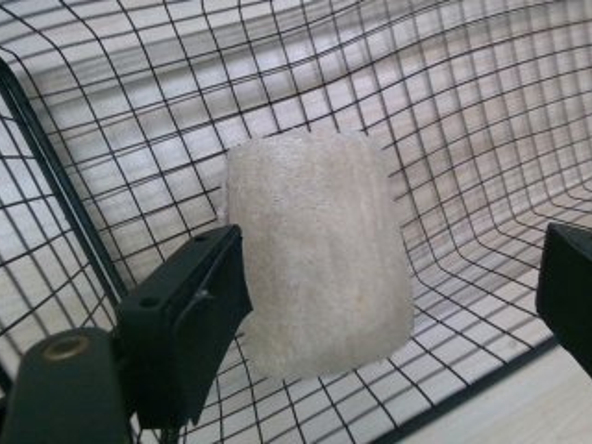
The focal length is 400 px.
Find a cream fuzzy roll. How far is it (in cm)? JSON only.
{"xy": [308, 202], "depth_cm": 12.4}
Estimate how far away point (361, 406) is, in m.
0.207
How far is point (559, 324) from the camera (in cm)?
8.7
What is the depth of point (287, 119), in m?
0.175
